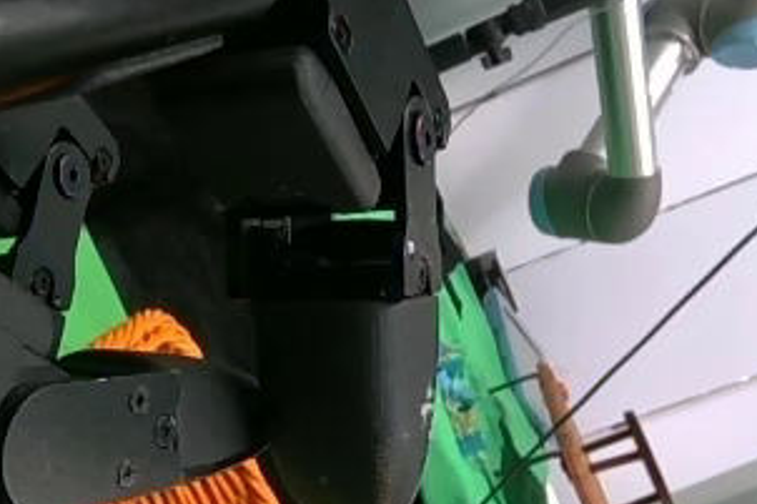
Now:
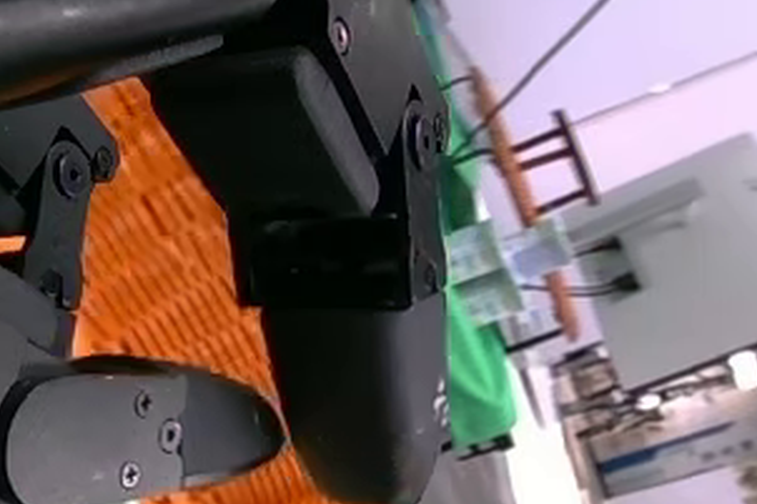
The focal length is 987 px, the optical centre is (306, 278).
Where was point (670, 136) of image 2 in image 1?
[748, 431]
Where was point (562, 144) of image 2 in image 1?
[635, 445]
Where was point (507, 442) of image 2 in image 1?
out of view
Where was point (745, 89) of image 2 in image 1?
out of view
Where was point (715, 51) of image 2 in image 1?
out of view
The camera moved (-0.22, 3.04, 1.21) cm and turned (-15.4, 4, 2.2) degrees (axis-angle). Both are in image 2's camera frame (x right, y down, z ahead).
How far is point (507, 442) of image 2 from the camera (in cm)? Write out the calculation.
Same point in image 1: out of view, so can't triangulate
Depth ≈ 103.8 cm
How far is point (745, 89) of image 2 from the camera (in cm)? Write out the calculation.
Same point in image 1: out of view, so can't triangulate
Depth ≈ 206.5 cm
